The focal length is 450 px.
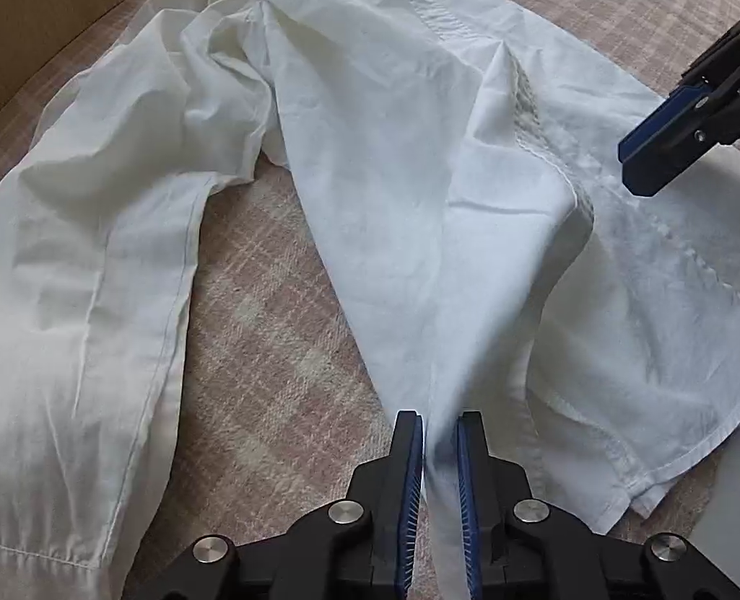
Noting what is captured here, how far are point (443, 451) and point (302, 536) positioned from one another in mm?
49

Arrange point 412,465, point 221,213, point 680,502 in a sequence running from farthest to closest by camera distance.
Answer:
point 221,213 > point 680,502 > point 412,465

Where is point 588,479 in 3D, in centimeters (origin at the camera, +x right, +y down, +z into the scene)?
(7.8, 6.7, 14.0)

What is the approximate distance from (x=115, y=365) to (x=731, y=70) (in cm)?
26.7

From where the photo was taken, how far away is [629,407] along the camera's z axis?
145mm

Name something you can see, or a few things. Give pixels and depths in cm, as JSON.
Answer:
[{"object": "white long-sleeved shirt", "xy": [420, 143], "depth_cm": 17.3}, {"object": "pink plaid cloth", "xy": [277, 339], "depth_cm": 17.2}]

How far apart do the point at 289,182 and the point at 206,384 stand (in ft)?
0.32

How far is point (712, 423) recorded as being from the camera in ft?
0.46

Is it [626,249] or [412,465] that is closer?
[412,465]

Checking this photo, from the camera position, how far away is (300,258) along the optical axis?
184 mm

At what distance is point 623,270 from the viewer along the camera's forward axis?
165mm

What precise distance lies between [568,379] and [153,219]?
18.6cm

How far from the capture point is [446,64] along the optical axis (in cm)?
17.4

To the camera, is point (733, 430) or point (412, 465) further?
point (733, 430)

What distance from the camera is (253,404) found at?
16.4cm

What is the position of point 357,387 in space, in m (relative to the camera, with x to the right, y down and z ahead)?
(-0.005, 0.032, 0.164)

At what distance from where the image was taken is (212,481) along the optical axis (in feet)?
0.51

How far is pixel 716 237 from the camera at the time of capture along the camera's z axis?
172 millimetres
